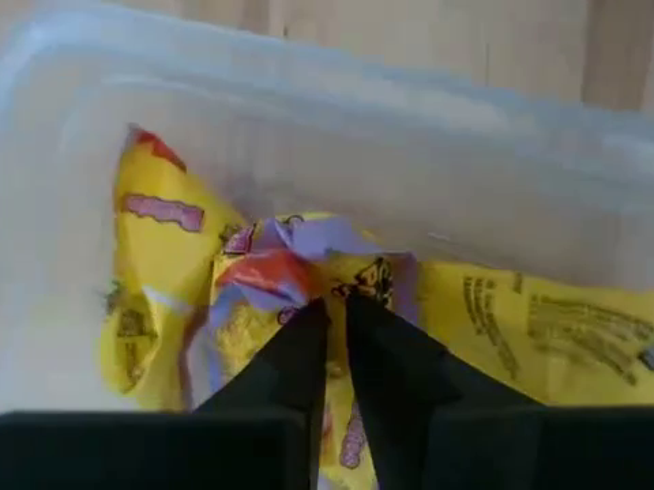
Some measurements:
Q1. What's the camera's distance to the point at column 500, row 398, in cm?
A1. 6.2 cm

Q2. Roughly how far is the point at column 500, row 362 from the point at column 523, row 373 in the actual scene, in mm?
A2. 5 mm

